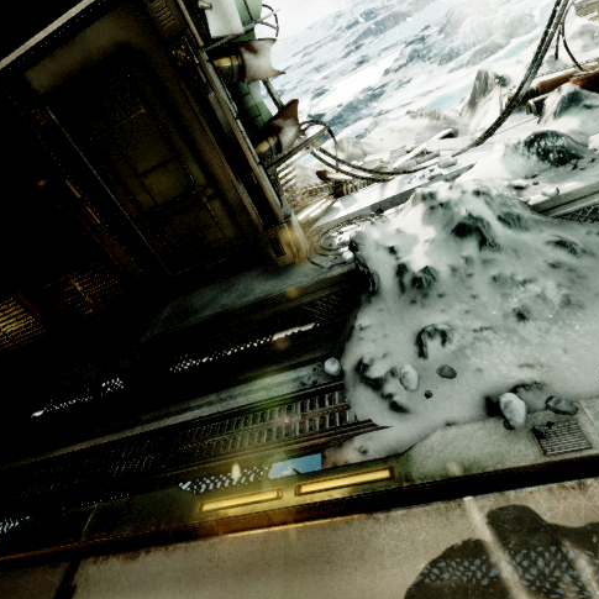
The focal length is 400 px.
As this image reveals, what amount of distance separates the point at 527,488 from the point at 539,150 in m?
2.92

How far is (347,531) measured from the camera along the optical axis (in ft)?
7.39

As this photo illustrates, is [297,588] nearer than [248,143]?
Yes

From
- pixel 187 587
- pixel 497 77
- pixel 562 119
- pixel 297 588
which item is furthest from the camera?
pixel 497 77

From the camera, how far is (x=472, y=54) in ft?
39.4

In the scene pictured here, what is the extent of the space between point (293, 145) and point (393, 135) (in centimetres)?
350

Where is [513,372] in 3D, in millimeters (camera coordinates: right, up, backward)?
(1344, -466, -2526)

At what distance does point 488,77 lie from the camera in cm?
647

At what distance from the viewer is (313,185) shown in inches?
233

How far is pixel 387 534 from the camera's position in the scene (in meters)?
2.16

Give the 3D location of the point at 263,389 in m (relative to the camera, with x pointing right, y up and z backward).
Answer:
(-0.33, -0.82, -3.54)

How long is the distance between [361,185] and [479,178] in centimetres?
166

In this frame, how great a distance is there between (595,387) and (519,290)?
81cm

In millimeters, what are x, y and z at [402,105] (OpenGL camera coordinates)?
(2948, 5606, -11805)

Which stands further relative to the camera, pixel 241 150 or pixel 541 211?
pixel 241 150

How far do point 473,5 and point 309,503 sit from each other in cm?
1753

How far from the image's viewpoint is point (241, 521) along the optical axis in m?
2.58

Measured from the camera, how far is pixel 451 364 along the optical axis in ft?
9.04

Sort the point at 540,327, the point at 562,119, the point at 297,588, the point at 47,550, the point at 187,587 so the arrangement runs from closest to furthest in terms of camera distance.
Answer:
the point at 297,588, the point at 187,587, the point at 540,327, the point at 47,550, the point at 562,119

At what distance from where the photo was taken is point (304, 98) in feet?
74.3

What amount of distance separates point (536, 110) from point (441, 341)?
125 inches

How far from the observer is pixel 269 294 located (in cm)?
393

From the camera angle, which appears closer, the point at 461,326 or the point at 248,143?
the point at 461,326
